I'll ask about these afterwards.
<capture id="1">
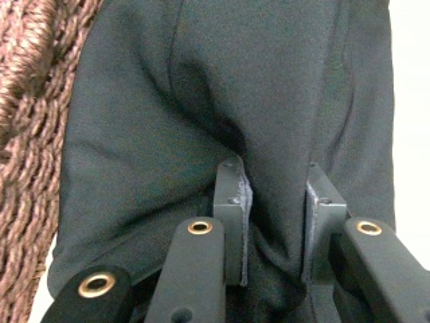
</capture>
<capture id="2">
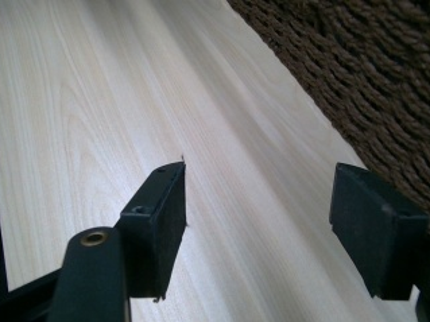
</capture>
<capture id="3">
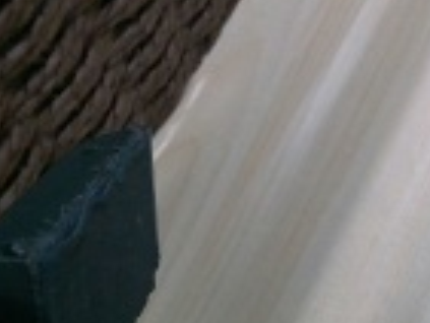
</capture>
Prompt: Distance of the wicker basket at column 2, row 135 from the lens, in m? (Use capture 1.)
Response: Around 0.136 m.

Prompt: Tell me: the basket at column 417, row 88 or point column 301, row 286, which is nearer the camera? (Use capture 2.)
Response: The nearer one is the basket at column 417, row 88.

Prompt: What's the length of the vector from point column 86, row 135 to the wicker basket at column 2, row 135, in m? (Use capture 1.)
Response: I'd say 0.037 m.

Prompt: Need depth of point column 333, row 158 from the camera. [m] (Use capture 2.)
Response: Depth: 0.202 m.

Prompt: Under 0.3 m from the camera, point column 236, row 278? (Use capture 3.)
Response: Yes.

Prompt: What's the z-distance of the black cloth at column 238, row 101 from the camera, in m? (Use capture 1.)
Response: I'd say 0.085 m.

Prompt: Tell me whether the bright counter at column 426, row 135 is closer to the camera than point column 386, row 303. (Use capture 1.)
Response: No.

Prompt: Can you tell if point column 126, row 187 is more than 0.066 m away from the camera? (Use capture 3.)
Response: Yes.

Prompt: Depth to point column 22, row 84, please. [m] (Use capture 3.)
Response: Roughly 0.150 m from the viewpoint.

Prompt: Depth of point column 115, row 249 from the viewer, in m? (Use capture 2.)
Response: Roughly 0.063 m.

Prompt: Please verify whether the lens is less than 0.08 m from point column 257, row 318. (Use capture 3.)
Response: No.

